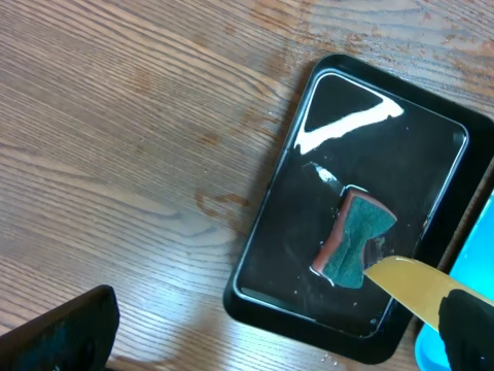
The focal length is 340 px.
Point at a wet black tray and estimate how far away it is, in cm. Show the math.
Position in the image: (257, 270)
Edge pixels: (302, 342), (415, 85)
Apparent size = √((415 - 302)² + (342 - 85)²) = 281 px
Actual size ≈ 29.0 cm
Distance = focal length · actual size / apparent size = 340 · 29.0 / 281 = 35.1 cm
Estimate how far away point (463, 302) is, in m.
0.086
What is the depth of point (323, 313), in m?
0.373
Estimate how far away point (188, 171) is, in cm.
33.9
